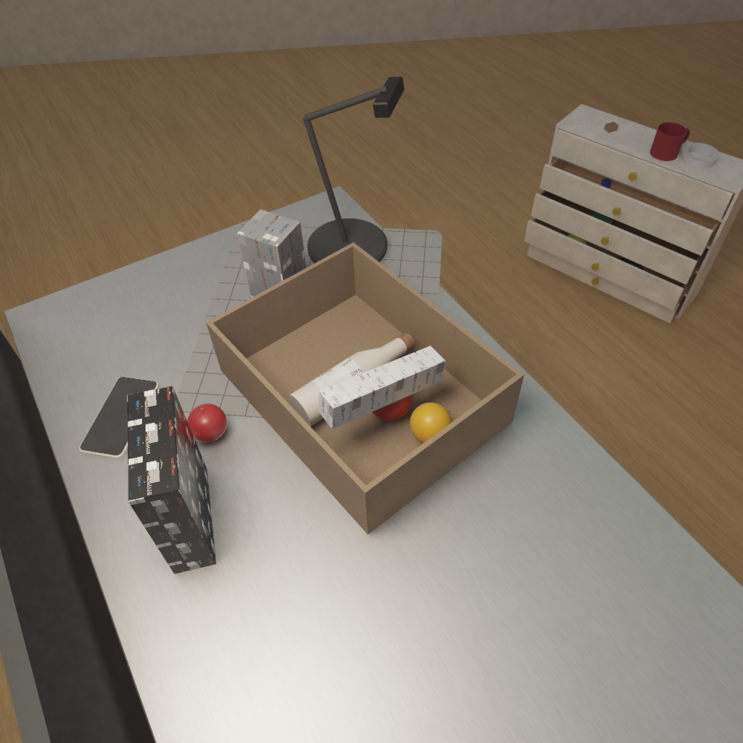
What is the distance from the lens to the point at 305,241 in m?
1.354

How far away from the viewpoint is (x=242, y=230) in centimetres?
107.9

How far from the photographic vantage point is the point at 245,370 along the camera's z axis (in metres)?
1.002

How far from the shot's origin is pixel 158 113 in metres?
3.502

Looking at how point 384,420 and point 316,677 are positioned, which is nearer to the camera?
point 316,677

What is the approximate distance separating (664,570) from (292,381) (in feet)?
2.065

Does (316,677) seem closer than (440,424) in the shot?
Yes

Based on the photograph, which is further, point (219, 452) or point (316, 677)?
point (219, 452)

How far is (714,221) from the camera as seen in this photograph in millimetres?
2246

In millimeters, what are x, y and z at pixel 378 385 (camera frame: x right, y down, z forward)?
(10, 20, 939)

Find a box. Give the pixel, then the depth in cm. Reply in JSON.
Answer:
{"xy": [169, 480], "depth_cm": 76.4}

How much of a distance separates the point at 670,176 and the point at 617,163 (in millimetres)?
182

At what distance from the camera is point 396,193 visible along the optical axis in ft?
9.818

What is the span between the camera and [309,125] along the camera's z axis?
3.739ft

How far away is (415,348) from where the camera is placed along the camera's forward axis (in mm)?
1154

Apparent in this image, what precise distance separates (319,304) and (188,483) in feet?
1.547

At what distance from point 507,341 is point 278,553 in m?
1.645

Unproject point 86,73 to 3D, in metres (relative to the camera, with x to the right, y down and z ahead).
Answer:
(-1.653, -1.731, 3.813)

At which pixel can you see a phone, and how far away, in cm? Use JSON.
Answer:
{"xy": [114, 420], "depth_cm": 106.7}
